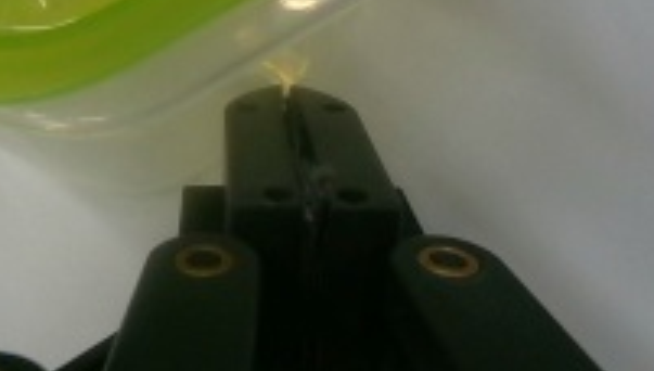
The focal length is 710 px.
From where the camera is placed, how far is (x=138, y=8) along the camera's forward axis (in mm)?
128

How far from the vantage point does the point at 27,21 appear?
13.8cm

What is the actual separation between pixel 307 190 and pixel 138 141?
0.049 meters

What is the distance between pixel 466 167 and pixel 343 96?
2.6cm

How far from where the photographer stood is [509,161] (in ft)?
0.444

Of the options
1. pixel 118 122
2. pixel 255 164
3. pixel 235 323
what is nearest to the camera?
pixel 235 323

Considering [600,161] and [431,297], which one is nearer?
[431,297]

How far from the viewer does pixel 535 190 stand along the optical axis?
5.26 inches

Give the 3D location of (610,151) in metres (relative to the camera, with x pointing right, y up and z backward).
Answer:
(0.050, 0.007, -0.137)

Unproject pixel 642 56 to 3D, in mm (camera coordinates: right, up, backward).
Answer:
(60, 25, -145)

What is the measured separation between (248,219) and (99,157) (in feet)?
0.182

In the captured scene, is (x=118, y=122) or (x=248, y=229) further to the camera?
(x=118, y=122)

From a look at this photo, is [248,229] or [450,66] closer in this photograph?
[248,229]

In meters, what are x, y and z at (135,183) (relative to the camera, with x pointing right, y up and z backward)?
(-0.032, 0.000, -0.116)

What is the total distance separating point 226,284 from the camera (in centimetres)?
6.9

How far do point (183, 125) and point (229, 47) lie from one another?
1.9 cm

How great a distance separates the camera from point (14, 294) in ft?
0.398

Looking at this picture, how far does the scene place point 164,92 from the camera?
12.5 cm

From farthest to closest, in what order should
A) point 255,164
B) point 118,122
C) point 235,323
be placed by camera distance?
point 118,122 > point 255,164 > point 235,323

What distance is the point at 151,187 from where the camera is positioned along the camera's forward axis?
116 mm

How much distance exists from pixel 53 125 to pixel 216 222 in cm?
5.9

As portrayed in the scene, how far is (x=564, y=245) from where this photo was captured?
0.429ft
